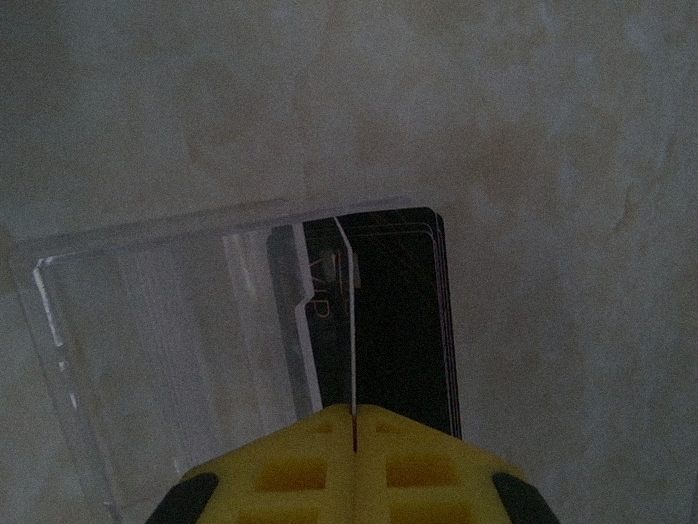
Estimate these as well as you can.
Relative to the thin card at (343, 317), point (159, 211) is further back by 3.4 cm.
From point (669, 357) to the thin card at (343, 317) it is 28.3 cm.
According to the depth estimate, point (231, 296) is 16.9 cm from the camera.
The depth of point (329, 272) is 12.1 cm.
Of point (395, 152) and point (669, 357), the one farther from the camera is point (669, 357).
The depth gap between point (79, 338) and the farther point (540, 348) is 9.0 cm.
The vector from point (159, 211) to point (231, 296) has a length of 4.1 cm.
